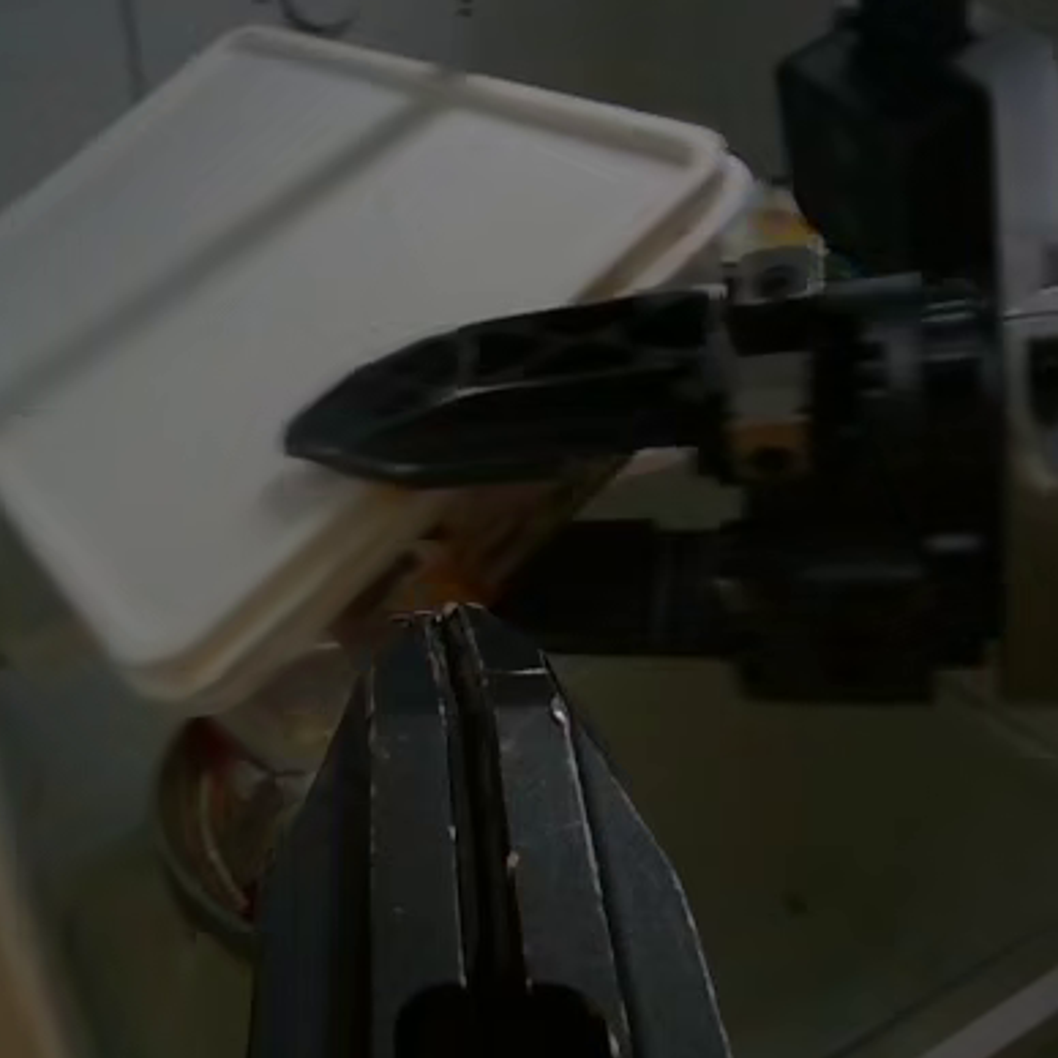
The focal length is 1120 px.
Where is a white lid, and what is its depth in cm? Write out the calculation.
Position in the image: (312, 205)
Endpoints: (25, 536), (547, 93)
Apparent span = √((547 − 25)² + (536 − 93)²) = 685 px
True span ≈ 15.4 cm
Distance from the camera = focal length × true span ÷ apparent span = 1120 × 15.4 ÷ 685 = 25.2 cm
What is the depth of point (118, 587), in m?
0.20
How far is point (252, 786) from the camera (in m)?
0.41
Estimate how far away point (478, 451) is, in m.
0.17
